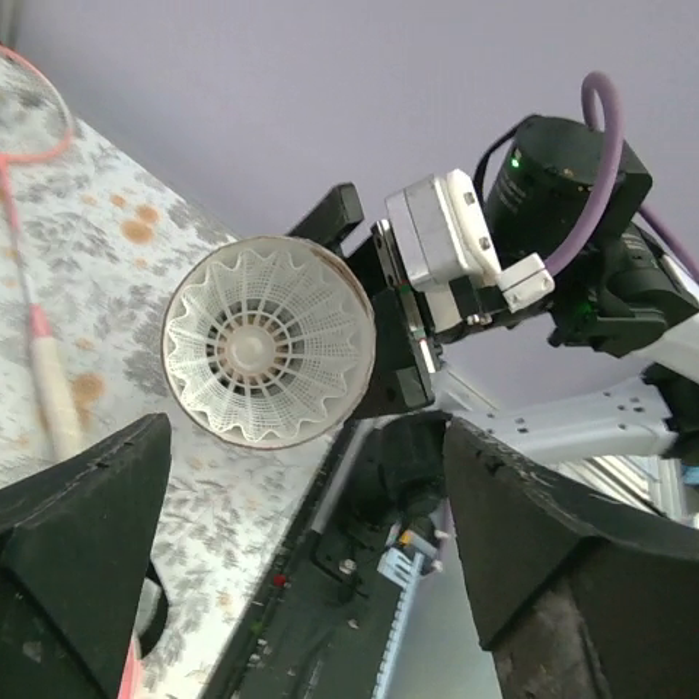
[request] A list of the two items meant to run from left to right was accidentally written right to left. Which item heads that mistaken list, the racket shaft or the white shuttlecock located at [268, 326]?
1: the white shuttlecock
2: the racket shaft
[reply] 1
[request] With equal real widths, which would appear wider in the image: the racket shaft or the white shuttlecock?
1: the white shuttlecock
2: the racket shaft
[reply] 1
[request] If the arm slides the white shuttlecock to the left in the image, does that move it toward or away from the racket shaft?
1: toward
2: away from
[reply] 1
